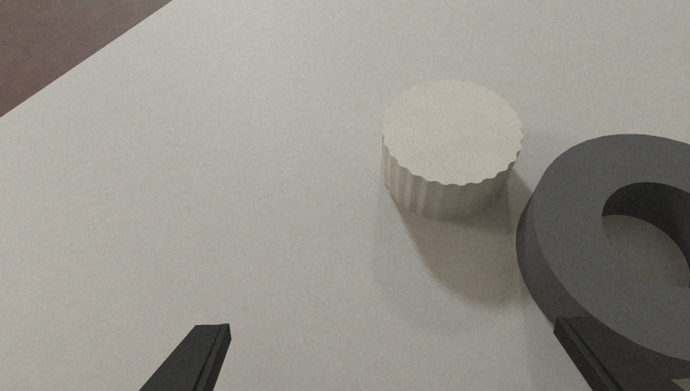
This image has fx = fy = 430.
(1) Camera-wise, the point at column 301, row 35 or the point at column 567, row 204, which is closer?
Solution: point at column 567, row 204
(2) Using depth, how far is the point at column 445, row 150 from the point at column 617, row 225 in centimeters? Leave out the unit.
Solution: 6.2
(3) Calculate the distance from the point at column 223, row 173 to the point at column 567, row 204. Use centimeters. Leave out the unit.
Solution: 11.6
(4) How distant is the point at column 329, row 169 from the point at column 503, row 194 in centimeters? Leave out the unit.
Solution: 6.2
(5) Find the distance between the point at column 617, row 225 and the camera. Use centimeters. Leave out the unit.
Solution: 13.9
